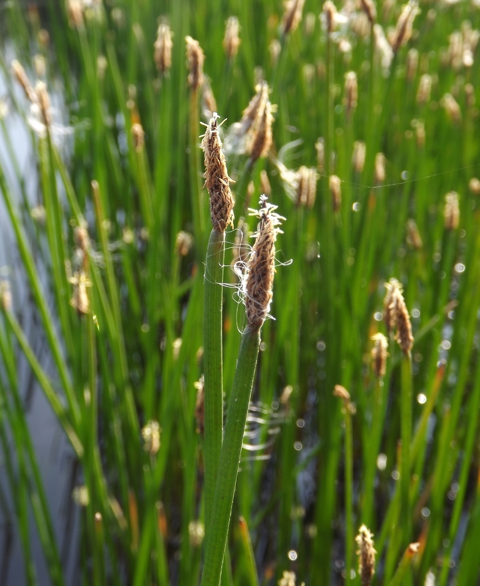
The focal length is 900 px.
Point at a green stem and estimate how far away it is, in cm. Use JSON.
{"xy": [212, 366], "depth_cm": 15.0}
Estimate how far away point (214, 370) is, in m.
0.15
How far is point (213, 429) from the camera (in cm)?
15.6
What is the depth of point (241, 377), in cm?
13.9
